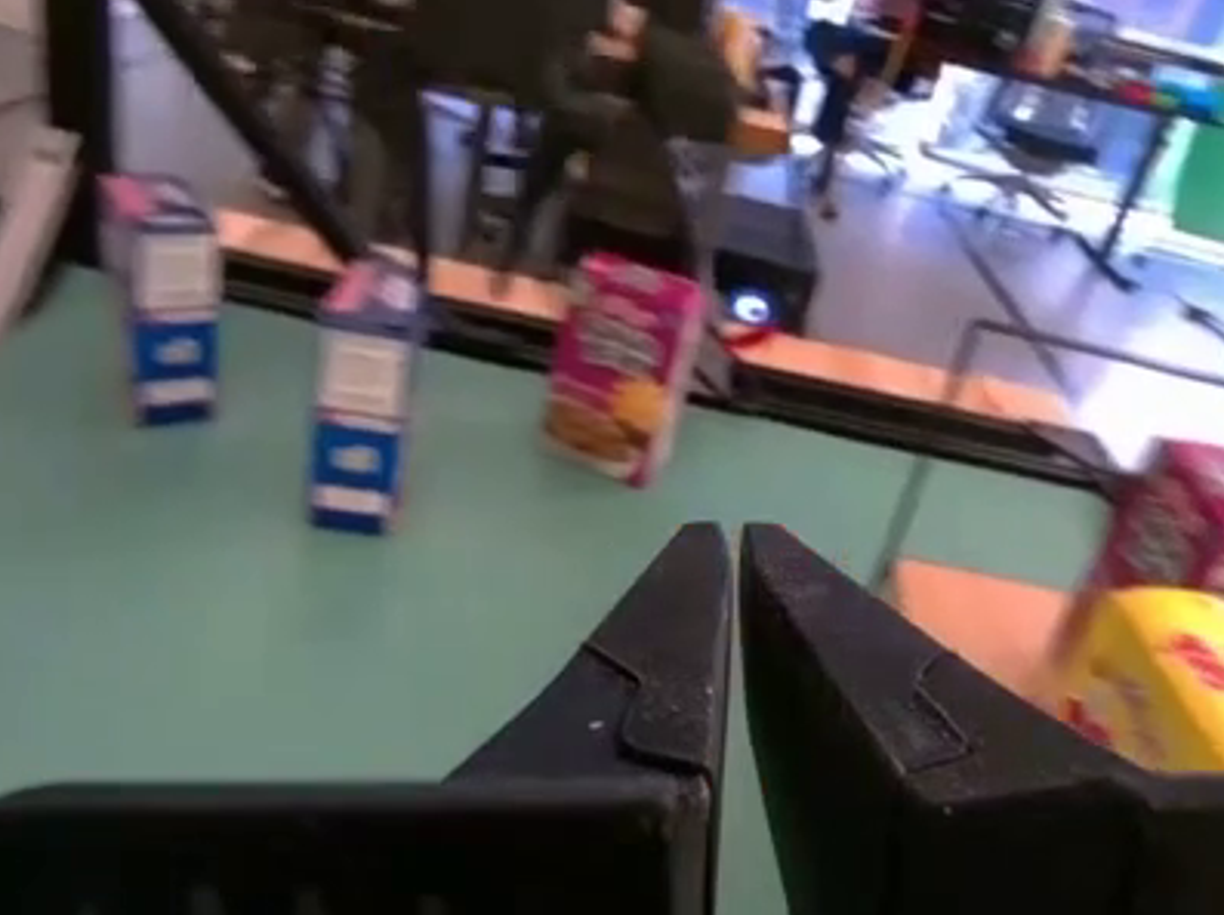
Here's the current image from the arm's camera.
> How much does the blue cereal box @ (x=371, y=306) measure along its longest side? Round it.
0.14 m
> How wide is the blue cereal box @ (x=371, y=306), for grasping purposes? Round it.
0.04 m
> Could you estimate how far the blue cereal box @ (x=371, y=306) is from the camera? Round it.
0.47 m
